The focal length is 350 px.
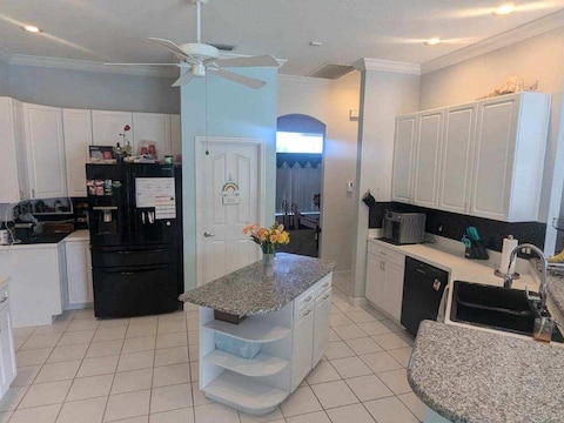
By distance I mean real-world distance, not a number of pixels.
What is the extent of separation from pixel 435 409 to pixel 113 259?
3532mm

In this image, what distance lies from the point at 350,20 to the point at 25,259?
3874 millimetres

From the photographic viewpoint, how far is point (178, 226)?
157 inches

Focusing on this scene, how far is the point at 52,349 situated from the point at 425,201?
13.0ft

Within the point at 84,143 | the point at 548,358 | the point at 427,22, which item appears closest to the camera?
the point at 548,358

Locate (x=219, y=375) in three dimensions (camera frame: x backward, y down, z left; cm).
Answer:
(-266, 124, 48)

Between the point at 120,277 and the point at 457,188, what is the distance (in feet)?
11.8

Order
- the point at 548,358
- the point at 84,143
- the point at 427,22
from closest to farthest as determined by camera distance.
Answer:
the point at 548,358
the point at 427,22
the point at 84,143

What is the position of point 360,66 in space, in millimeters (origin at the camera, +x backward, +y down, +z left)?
(-4018, -1655, -892)

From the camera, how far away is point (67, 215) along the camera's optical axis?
433 centimetres

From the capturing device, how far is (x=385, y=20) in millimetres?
2794

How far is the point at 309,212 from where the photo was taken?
8080 millimetres

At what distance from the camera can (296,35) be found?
10.5 ft

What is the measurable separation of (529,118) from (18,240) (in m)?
4.93

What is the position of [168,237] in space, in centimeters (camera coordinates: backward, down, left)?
(-395, 30, 127)

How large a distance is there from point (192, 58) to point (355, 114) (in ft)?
10.9

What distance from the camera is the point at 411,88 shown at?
419 cm

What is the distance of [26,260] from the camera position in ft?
11.9

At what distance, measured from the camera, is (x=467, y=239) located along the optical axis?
343 cm

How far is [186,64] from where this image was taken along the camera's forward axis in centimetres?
251

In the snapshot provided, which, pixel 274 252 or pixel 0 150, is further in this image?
pixel 0 150

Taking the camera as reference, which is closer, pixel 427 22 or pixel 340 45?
pixel 427 22

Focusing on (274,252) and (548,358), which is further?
(274,252)
